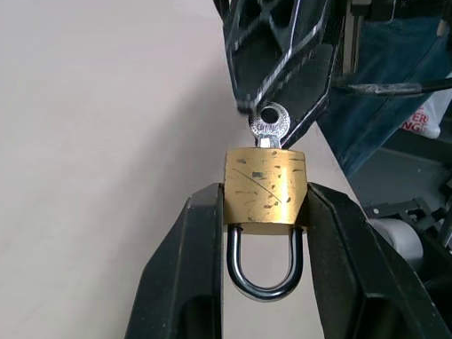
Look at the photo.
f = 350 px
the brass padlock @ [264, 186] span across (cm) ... 2.3
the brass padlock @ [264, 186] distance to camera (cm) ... 9.2
